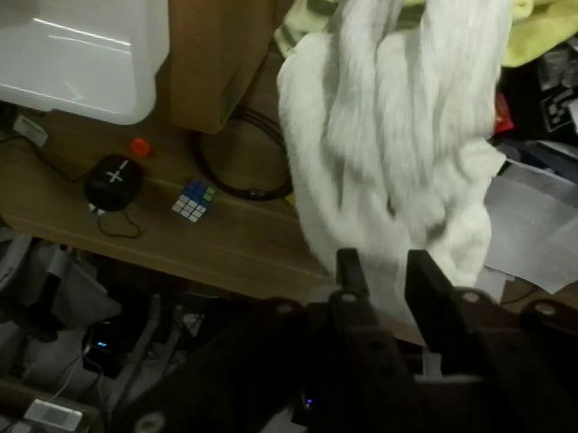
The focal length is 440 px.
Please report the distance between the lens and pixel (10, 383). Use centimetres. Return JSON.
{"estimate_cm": 221.1}
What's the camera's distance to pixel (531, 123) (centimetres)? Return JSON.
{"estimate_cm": 63.9}
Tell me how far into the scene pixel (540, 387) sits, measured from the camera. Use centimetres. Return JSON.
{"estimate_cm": 8.2}
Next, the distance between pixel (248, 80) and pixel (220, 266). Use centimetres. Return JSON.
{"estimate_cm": 61.5}
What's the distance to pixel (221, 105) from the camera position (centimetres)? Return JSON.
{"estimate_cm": 46.6}
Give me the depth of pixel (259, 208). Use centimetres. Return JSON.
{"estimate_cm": 92.9}
